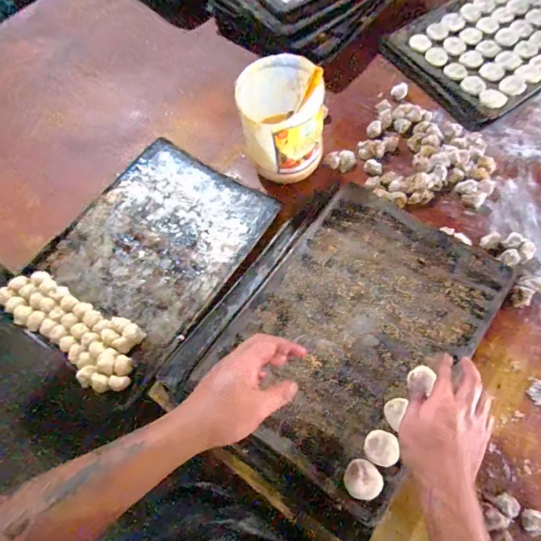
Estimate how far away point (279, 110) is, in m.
0.607
